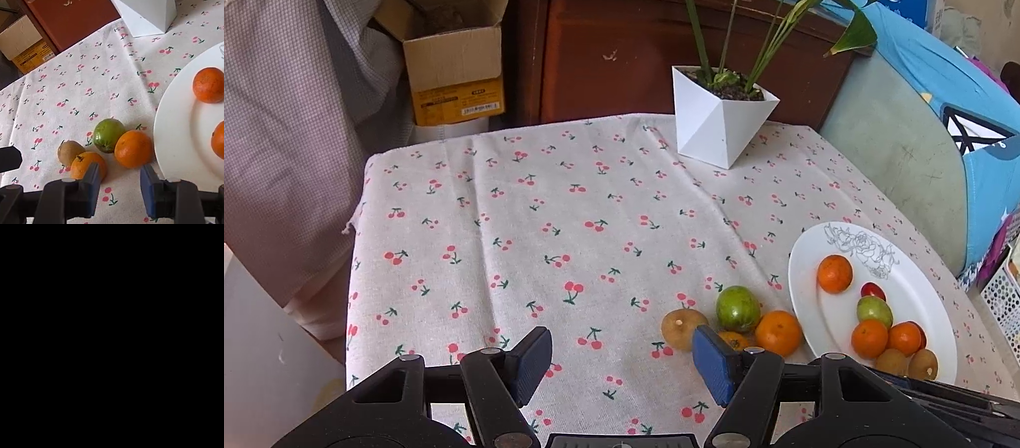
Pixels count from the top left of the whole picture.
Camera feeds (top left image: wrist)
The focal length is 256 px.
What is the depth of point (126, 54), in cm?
35.2
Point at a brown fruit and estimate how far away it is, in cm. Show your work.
Pixel: (67, 151)
Edge pixels: (59, 162), (78, 142)
Apparent span = sqrt((78 - 59)^2 + (162 - 142)^2) = 28 px
Actual span: about 2.6 cm
Depth = focal length * actual span / apparent span = 256 * 2.6 / 28 = 23.8 cm
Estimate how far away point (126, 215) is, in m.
0.19
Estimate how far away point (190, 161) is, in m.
0.18
